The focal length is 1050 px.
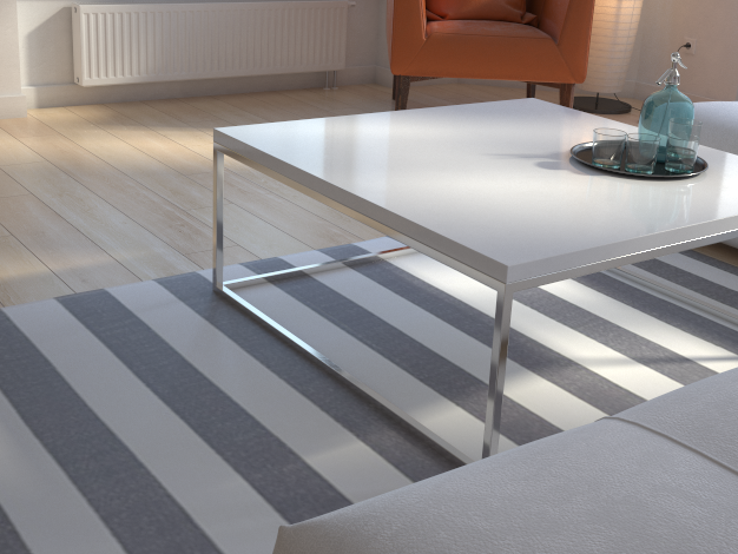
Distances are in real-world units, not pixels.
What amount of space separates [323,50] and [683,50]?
1873mm

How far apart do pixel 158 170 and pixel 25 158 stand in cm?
50

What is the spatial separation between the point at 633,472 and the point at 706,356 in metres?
1.40

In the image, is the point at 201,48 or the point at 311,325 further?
the point at 201,48

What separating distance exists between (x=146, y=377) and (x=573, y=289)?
1.22m

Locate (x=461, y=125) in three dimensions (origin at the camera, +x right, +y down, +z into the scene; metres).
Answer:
(0.25, -0.41, 2.77)

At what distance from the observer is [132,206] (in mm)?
3416

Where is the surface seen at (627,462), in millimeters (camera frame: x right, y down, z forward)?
(302, 216, 1221)

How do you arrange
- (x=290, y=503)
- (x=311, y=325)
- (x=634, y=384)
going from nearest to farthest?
(x=290, y=503), (x=634, y=384), (x=311, y=325)

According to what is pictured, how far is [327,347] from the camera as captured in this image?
246 centimetres

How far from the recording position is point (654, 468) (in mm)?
1210

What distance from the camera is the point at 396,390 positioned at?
7.46 feet

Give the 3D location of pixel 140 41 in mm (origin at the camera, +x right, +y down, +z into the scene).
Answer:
(-1032, -1065, 4730)

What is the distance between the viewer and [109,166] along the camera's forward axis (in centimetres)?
384

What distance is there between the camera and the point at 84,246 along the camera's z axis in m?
3.05

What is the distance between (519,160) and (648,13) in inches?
135

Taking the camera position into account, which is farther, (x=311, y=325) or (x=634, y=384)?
(x=311, y=325)

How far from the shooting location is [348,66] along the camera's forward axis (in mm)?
5538

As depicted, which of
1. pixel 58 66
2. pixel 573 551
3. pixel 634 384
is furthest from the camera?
pixel 58 66

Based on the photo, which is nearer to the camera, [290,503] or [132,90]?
[290,503]

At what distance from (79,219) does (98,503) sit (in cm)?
160

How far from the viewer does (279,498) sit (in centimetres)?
187

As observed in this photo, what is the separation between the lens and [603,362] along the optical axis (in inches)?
96.4
